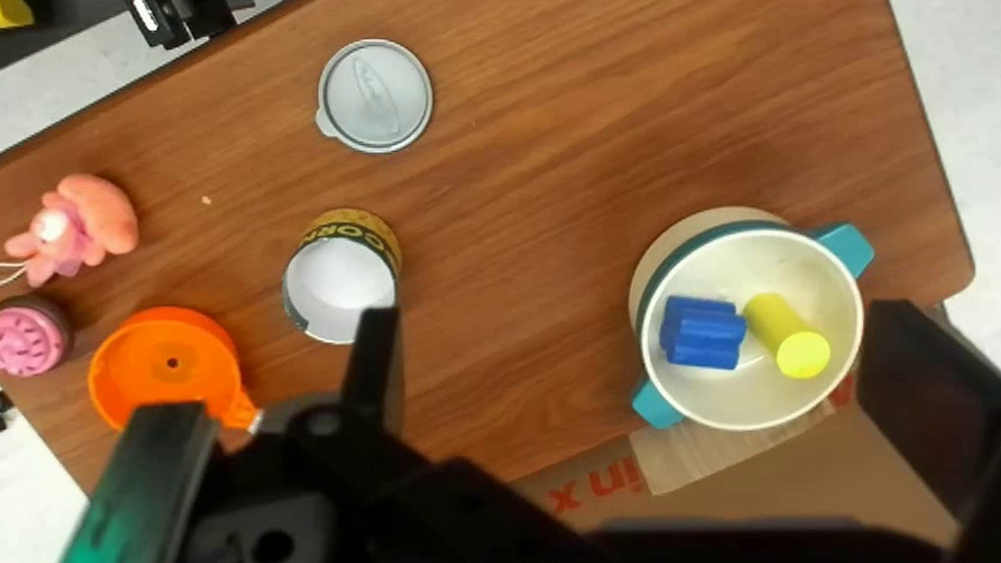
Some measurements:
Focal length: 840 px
Q1. Set the gripper width for the lid @ 374,113: how wide is it?
[1] 35 mm
[2] 65 mm
[3] 10 mm
[4] 19 mm
A1. 2

Q2. How long would a straight line from the lid @ 374,113 to the salmon-pink plush toy @ 83,228 be?
[1] 91 mm
[2] 181 mm
[3] 713 mm
[4] 359 mm
A2. 2

